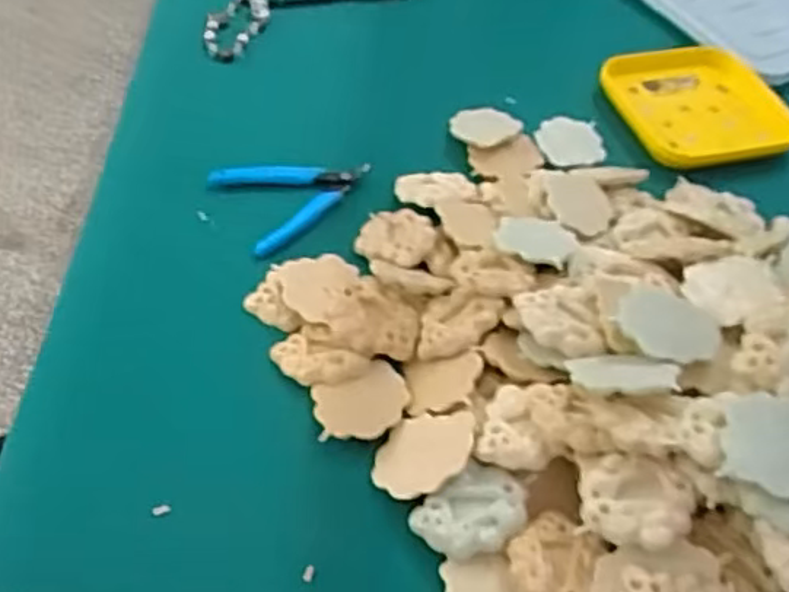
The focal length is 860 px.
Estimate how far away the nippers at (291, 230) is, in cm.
66.8
